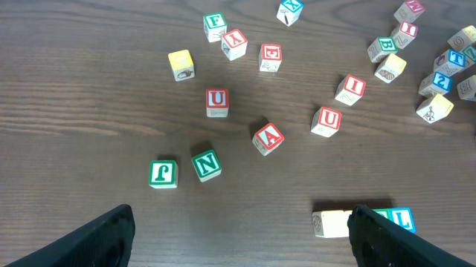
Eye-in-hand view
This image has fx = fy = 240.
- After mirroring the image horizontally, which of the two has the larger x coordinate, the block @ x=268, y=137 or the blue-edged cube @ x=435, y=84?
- The block.
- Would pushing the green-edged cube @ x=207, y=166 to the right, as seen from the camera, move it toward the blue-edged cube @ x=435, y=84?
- Yes.
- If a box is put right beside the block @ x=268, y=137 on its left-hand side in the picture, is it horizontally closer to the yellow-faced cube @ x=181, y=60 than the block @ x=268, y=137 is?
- Yes.
